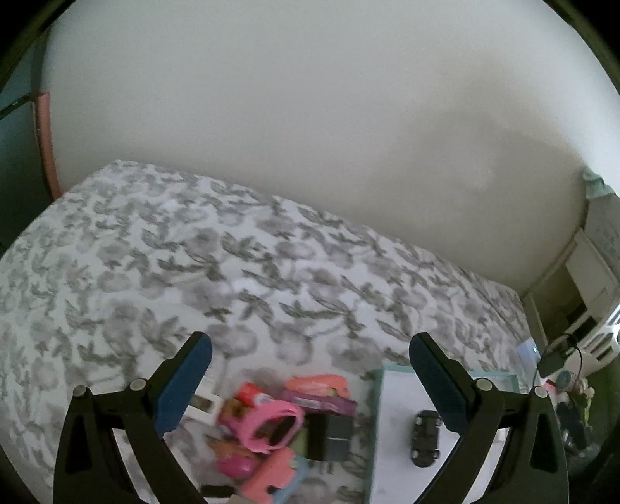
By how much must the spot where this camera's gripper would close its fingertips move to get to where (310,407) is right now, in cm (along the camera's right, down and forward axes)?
(0.1, 10.8, 8.2)

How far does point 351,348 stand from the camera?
30.1 cm

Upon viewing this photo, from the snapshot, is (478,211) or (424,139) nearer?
(424,139)

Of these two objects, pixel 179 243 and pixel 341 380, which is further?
pixel 179 243

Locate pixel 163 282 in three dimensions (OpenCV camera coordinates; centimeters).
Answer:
(-21.3, 2.3, 30.1)

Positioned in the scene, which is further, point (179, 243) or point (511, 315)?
point (511, 315)

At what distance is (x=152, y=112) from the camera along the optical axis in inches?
17.42

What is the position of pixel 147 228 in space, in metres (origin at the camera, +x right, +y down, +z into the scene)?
(-0.297, -0.069, 0.363)

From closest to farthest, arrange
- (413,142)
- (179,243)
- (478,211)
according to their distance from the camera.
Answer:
(179,243) → (413,142) → (478,211)

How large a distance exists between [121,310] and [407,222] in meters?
0.575

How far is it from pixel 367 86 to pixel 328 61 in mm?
91

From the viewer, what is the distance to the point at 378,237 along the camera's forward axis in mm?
483

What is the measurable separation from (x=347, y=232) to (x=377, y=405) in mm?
332

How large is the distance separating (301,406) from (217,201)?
411 mm

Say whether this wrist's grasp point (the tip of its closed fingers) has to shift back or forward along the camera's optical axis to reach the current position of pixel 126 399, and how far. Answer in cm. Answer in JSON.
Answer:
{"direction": "back", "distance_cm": 7.8}

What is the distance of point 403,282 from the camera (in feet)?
1.341

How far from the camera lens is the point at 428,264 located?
46.4 cm

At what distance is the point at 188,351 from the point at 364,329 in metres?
0.277

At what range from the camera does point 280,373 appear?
0.260m

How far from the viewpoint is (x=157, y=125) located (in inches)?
18.33

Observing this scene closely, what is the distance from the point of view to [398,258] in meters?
0.452

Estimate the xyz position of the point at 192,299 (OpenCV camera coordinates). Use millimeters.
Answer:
(-156, 45, 292)

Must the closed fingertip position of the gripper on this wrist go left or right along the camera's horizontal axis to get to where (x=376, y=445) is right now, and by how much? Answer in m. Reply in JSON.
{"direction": "right", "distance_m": 0.071}

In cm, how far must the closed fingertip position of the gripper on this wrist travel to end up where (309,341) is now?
17.7

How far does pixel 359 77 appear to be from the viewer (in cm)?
33.6

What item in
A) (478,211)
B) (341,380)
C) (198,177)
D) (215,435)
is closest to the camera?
(215,435)

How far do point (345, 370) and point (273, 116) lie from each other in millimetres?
483
